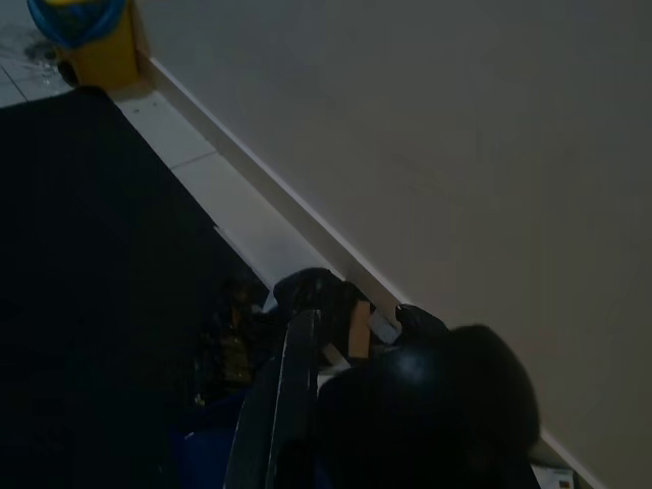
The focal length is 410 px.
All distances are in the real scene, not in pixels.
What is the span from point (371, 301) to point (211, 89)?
635 millimetres

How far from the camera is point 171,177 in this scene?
3.308ft

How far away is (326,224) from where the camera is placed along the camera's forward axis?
0.903 m

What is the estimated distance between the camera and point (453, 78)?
1.745ft

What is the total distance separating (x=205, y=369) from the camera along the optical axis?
71.9cm

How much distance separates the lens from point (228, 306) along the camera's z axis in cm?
76.0

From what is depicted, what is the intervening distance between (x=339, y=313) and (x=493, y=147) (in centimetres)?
43.2

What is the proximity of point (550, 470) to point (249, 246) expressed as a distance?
71.8cm

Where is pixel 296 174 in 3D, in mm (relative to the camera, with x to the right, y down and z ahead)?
(-63, -143, 901)

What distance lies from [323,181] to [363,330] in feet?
1.026

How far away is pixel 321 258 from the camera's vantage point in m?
0.957

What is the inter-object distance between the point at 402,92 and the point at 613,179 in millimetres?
293

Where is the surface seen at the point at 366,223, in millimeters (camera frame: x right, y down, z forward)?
(80, -32, 810)

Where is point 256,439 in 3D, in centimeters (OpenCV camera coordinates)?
(-1.1, 3.2, 6.6)

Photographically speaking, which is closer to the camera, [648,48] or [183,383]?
[648,48]

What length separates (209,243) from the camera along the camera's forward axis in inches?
36.02

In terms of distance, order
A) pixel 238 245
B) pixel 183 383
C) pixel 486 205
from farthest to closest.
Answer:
pixel 238 245
pixel 183 383
pixel 486 205

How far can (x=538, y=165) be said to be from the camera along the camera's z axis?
1.660 feet

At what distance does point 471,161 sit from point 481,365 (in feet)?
1.763

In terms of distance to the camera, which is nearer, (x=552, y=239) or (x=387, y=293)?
(x=552, y=239)

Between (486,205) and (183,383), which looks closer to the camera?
(486,205)

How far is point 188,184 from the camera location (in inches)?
39.82

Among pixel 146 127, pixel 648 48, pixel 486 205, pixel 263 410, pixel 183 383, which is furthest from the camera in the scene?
pixel 146 127
